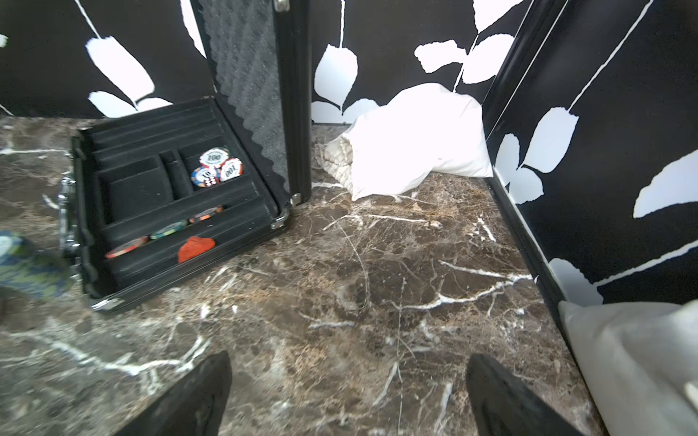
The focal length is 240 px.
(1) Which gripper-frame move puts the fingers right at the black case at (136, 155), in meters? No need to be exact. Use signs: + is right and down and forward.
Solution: (-0.31, -0.01, 0.30)
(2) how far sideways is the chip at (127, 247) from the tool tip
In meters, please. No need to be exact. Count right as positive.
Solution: -0.24
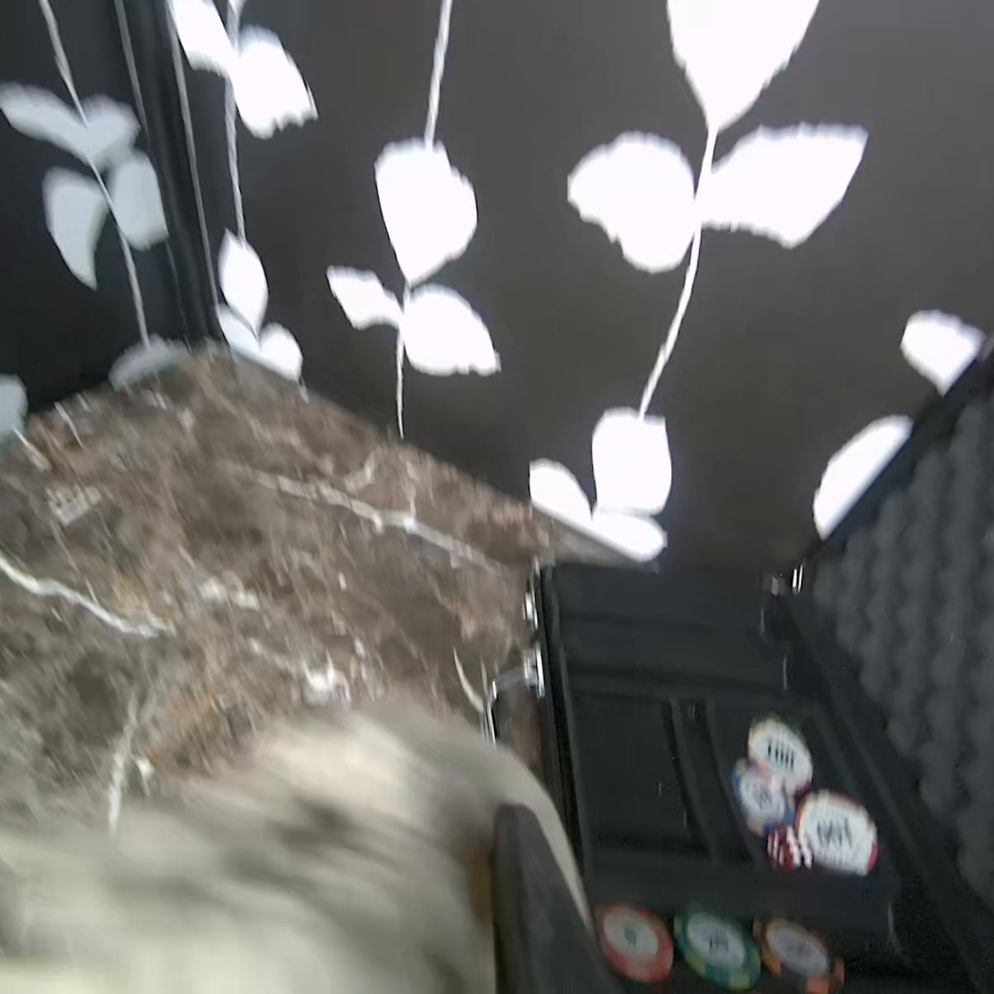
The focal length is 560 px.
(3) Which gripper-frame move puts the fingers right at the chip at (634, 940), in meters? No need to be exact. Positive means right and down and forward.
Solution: (0.09, 0.21, 0.10)
